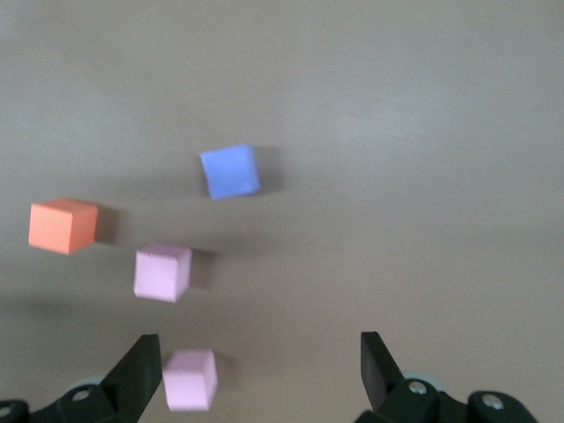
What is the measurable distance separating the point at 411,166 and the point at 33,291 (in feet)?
2.06

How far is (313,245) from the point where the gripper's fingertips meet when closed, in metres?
0.35

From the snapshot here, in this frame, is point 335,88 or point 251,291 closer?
point 335,88

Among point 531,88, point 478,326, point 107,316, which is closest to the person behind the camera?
point 531,88

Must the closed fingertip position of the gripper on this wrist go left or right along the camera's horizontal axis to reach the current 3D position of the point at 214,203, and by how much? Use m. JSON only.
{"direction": "left", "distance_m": 0.092}

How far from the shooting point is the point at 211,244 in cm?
51.9

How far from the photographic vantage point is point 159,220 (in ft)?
1.70

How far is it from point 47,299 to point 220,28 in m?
0.51

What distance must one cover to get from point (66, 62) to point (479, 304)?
697 millimetres

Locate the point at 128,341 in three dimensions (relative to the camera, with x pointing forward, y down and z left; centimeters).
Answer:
(56.1, 21.3, 25.8)

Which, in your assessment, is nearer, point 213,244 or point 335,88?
point 335,88

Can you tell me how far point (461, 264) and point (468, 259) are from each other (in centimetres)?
1.2

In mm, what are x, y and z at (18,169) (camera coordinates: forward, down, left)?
(521, -67, 410)

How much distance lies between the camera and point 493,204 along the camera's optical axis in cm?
47.3

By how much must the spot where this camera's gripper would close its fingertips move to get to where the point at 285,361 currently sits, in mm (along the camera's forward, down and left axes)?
(381, 179, -12)

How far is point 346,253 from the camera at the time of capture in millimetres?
504

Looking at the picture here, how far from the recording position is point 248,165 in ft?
1.41

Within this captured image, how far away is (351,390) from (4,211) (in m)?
0.62

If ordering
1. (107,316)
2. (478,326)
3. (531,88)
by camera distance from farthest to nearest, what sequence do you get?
1. (107,316)
2. (478,326)
3. (531,88)

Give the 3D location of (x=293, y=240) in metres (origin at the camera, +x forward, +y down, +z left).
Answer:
(0.507, 0.040, -0.013)

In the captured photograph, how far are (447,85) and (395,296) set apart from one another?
0.999 feet

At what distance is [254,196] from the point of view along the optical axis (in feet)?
1.64

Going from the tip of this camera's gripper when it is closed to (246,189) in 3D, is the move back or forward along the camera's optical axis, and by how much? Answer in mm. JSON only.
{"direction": "forward", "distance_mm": 273}

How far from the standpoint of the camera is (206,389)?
494 millimetres

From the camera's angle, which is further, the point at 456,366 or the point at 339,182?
the point at 456,366

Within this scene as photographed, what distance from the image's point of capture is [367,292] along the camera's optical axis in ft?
1.68

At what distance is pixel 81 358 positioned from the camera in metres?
0.57
